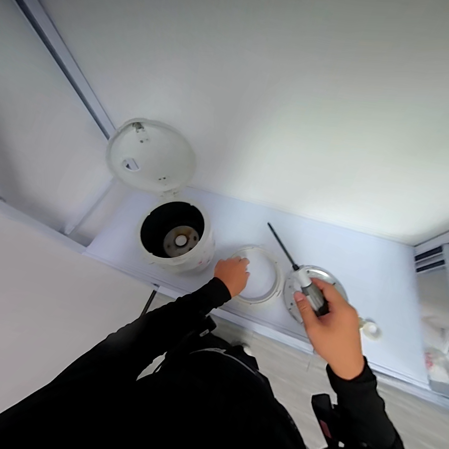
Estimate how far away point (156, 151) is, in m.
0.458
